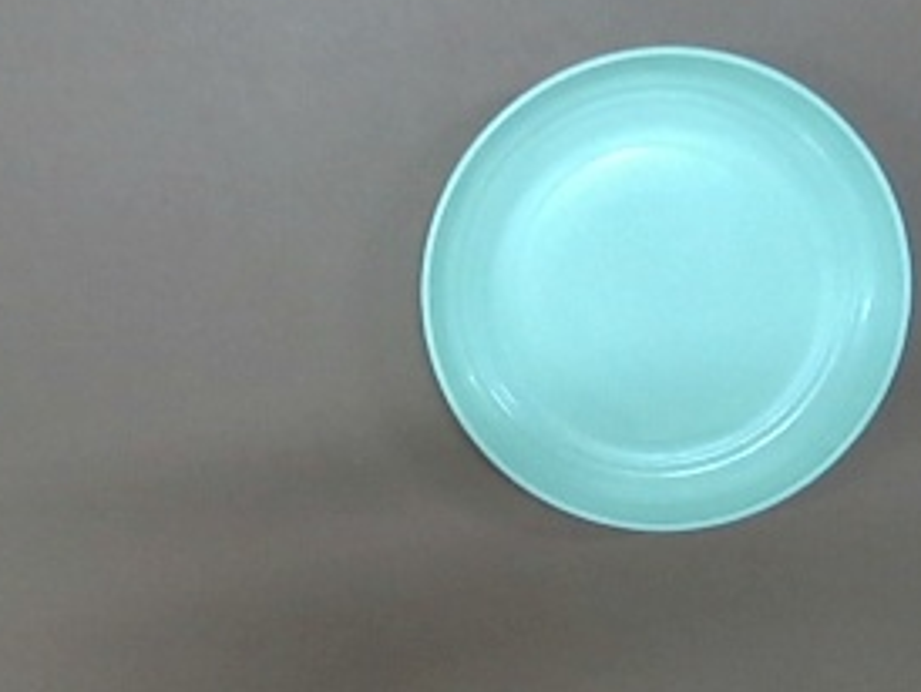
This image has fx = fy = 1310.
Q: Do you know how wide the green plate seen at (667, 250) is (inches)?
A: 7.7 in
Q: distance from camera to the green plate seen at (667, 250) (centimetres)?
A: 54.4 cm
